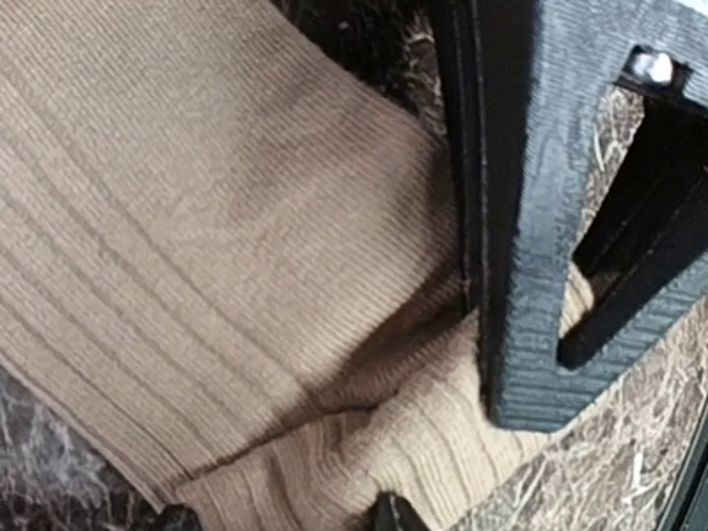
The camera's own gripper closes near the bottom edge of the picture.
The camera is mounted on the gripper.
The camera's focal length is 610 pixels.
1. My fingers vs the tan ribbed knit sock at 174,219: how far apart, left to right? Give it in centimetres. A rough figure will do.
left by 2
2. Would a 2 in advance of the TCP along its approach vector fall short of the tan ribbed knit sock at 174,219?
no
